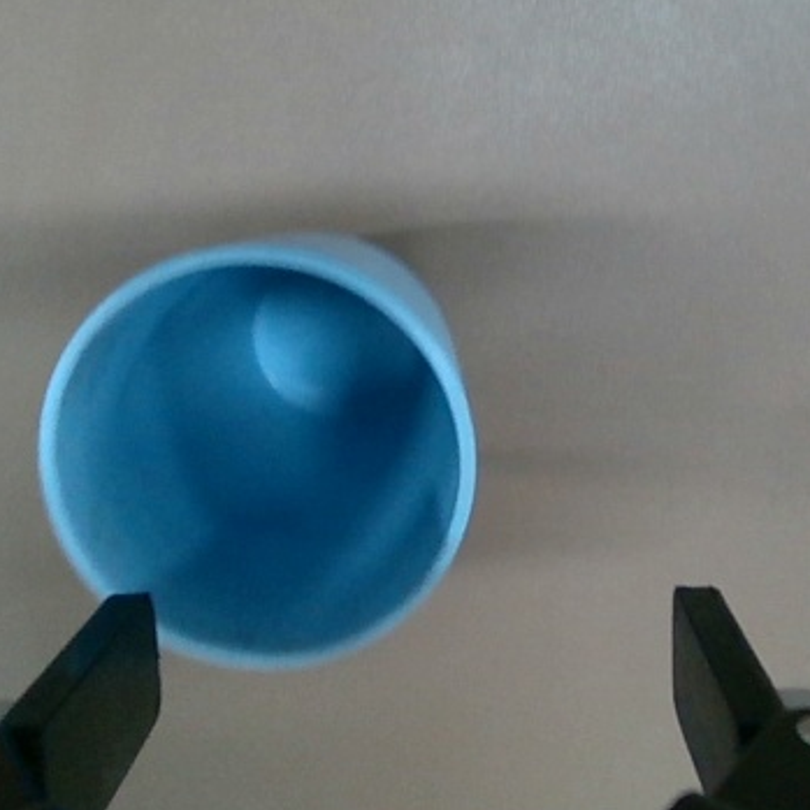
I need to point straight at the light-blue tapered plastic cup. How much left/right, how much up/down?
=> left: 47 mm, up: 10 mm
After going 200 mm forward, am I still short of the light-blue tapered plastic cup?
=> no
